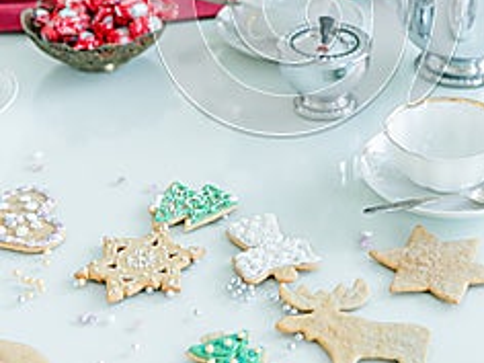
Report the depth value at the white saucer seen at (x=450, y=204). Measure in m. 1.91
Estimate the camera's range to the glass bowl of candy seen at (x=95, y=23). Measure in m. 2.16
